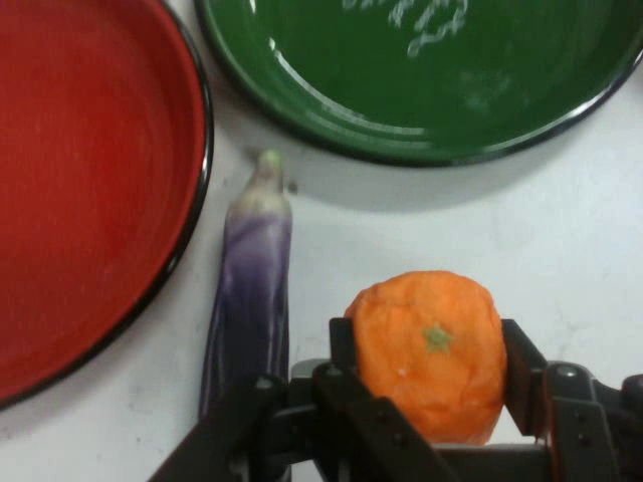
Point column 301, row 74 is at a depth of 12 inches.
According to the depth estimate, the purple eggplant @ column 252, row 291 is 10 inches from the camera.
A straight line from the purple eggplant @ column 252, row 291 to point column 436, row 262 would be 3 inches long.
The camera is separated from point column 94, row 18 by 12 inches.
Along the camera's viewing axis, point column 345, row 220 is 11 inches out.
